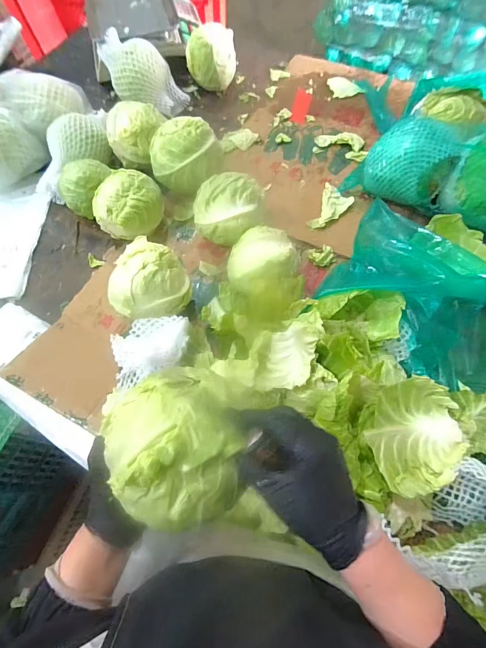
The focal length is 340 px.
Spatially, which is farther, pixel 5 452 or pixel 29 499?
pixel 29 499

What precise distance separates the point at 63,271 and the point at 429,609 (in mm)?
798

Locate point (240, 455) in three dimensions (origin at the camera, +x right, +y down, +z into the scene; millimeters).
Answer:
(-2, 113, 296)

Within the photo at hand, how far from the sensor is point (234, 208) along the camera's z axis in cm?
63.6

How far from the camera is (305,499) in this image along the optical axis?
27.4cm

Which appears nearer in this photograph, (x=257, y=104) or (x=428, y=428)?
(x=428, y=428)

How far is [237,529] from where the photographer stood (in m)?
0.490

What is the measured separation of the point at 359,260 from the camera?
642 mm

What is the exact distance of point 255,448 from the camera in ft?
0.958

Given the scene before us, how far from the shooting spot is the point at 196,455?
30.2cm

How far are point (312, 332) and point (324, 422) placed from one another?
5.38 inches

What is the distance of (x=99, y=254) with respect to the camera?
0.767 m

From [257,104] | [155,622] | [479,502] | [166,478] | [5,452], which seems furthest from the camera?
[257,104]

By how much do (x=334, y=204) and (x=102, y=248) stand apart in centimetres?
53.2

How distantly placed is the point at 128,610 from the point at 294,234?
660mm

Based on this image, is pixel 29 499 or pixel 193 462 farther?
pixel 29 499

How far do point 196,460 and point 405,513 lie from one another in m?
0.375

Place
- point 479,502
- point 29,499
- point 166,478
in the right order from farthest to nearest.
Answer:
point 29,499 → point 479,502 → point 166,478

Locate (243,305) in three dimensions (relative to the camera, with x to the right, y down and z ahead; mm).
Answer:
(1, -30, 561)

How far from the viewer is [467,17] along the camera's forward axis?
1.831 metres

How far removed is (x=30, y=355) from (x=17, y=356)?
0.066 ft

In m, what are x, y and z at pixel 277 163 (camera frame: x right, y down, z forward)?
(0.086, -0.401, 0.855)

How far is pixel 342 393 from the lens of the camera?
0.490 metres
